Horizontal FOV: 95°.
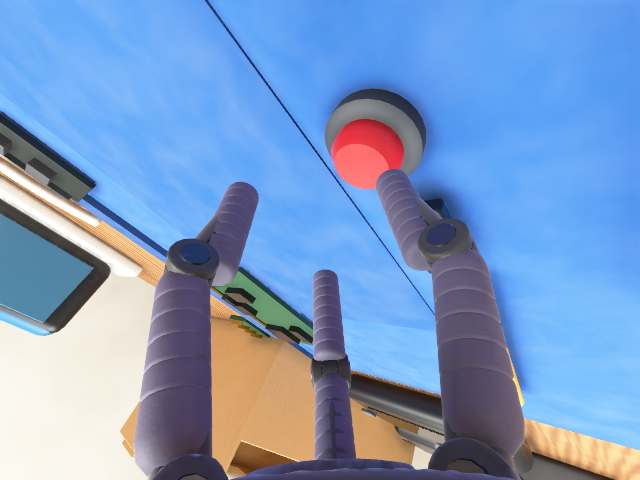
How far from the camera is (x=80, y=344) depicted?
139.8 centimetres

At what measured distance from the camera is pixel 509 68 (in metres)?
0.11

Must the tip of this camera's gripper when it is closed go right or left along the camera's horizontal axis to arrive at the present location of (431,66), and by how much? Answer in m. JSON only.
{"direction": "right", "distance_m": 0.045}

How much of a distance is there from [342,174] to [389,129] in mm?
32

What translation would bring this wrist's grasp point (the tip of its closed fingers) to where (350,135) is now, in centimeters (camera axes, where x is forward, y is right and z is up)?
(0.6, 1.4, 4.7)

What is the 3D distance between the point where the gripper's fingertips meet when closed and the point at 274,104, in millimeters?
86

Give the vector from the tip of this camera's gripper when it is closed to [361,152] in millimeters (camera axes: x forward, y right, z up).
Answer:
(7, 19, 39)

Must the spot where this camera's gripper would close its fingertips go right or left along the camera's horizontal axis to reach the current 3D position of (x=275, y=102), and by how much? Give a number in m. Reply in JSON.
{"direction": "left", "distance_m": 0.025}

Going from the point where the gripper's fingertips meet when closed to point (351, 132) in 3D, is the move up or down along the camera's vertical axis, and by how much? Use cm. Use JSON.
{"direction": "up", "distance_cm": 4.8}

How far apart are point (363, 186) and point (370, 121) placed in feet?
0.11

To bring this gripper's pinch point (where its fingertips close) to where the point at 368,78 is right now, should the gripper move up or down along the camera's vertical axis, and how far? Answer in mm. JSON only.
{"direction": "up", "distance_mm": 72}

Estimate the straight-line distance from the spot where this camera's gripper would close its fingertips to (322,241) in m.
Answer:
0.13

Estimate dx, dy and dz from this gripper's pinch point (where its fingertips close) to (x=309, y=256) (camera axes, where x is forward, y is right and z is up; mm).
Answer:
(167, -11, -18)

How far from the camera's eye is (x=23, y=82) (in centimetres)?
24.8

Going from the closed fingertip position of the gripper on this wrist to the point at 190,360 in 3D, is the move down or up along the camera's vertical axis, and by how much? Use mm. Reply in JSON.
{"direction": "down", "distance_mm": 27}

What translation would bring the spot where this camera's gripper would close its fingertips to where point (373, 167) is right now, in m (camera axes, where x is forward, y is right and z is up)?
(0.011, 0.025, 0.033)

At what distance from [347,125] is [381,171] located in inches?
1.09

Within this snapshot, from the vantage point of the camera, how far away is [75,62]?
202 mm

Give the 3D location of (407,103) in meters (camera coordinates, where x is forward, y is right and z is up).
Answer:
(0.134, 0.040, 0.062)

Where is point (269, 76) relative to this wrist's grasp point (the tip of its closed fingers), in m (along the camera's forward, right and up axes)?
(0.023, -0.027, 0.084)
